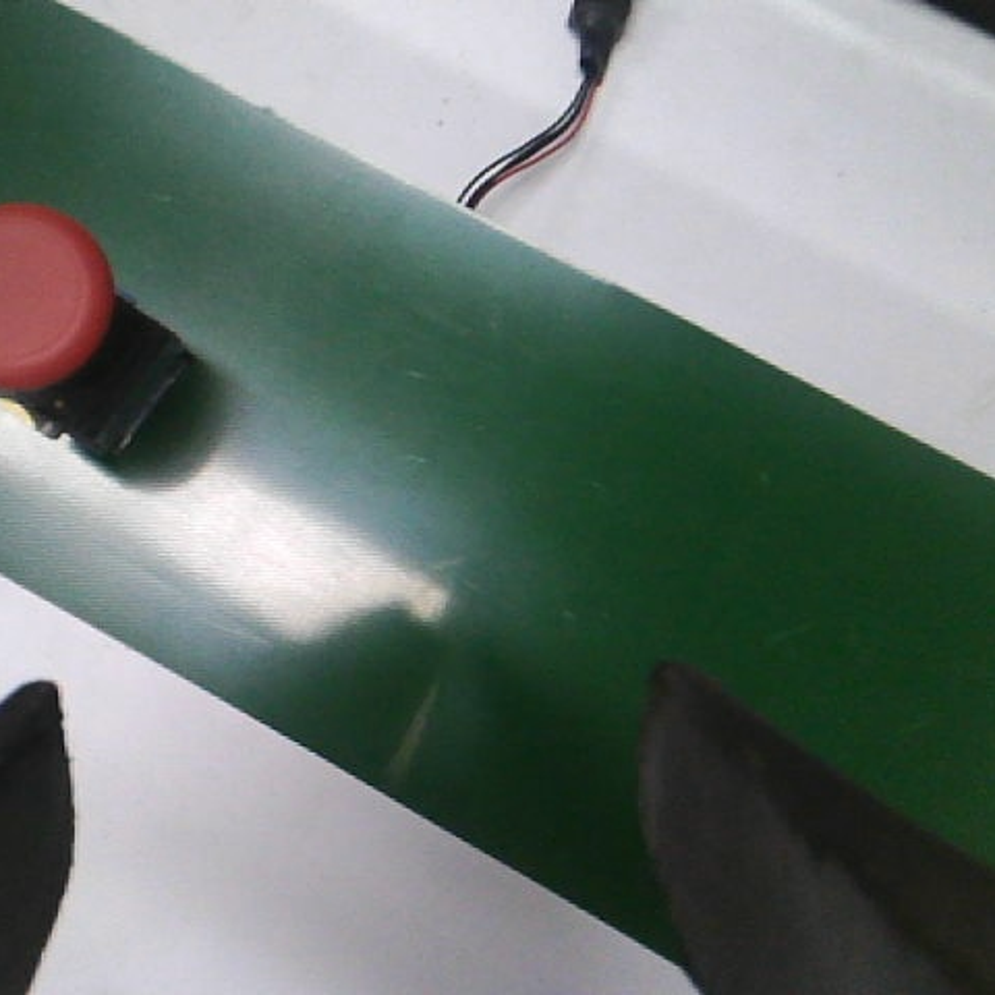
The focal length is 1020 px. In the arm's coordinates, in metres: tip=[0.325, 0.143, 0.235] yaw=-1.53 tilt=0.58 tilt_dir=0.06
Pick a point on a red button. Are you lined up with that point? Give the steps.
Red button: at (17, 291)
Going straight down, the gripper lands at: (383, 725)
Error right in the picture ~ -0.064 m
Error up in the picture ~ 0.080 m
Picture right, in the arm's axes = (cos(yaw), sin(yaw)) = (cos(-1.53), sin(-1.53)) = (0.041, -0.999)
Picture up, in the arm's axes = (-sin(yaw), cos(yaw)) = (0.999, 0.041)
Move = error right * picture right + error up * picture up = -0.064 * (0.041, -0.999) + 0.080 * (0.999, 0.041) = (0.077, 0.067) m
Goal = tip + move = (0.325, 0.143) + (0.077, 0.067) = (0.402, 0.210) m
Length of the move = sqrt(0.077**2 + 0.067**2) = 0.102 m
Lined up (within 0.02 m)? 0.102 >= 0.02, so no
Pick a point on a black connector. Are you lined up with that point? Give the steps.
Black connector: at (593, 50)
Going straight down, the gripper lands at: (383, 725)
Error right in the picture ~ 0.077 m
Error up in the picture ~ 0.219 m
Picture right, in the arm's axes = (cos(yaw), sin(yaw)) = (cos(-1.53), sin(-1.53)) = (0.041, -0.999)
Picture up, in the arm's axes = (-sin(yaw), cos(yaw)) = (0.999, 0.041)
Move = error right * picture right + error up * picture up = 0.077 * (0.041, -0.999) + 0.219 * (0.999, 0.041) = (0.222, -0.068) m
Goal = tip + move = (0.325, 0.143) + (0.222, -0.068) = (0.547, 0.075) m
Length of the move = sqrt(0.222**2 + (-0.068)**2) = 0.232 m
Lined up (within 0.02 m)? 0.232 >= 0.02, so no
